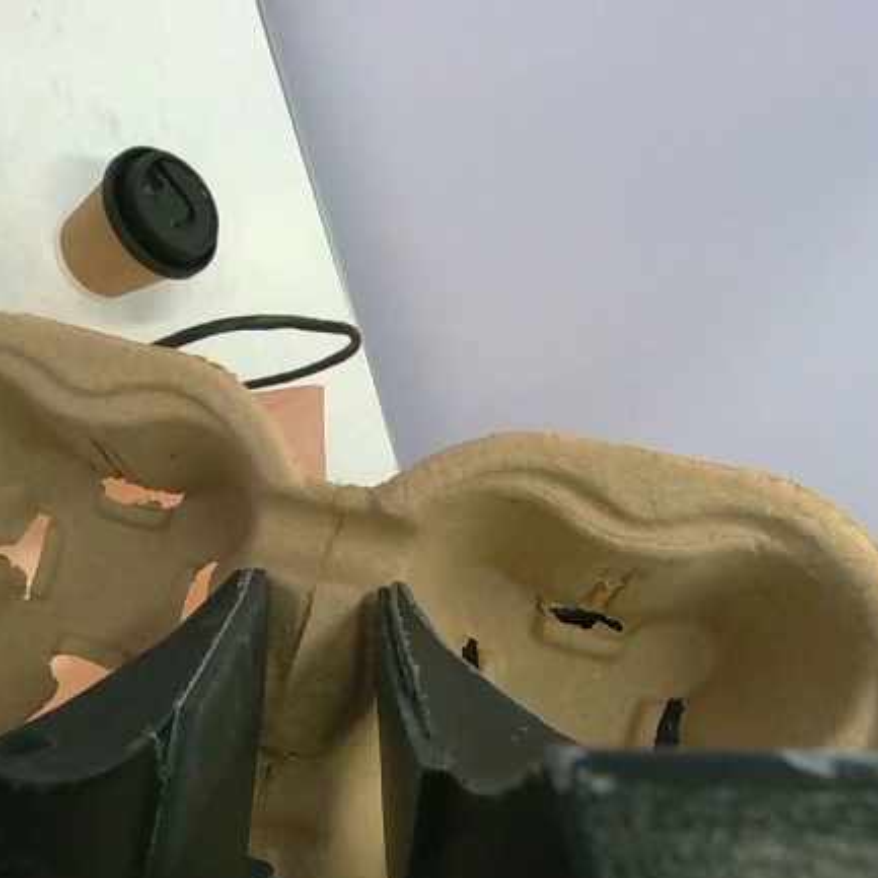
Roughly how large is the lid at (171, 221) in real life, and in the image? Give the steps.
True size: about 8.4 cm
Edge pixels: (113, 163), (209, 259)
Apparent size = sqrt((209 - 113)^2 + (259 - 163)^2) = 136 px
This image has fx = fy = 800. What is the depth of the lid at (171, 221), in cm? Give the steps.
Distance = focal length * true size / apparent size = 800 * 8.4 / 136 = 49.4 cm
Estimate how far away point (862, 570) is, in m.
0.131
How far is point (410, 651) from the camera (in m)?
0.100
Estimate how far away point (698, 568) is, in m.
0.141
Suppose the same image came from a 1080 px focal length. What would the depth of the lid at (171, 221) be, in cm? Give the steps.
Distance = focal length * true size / apparent size = 1080 * 8.4 / 136 = 66.7 cm
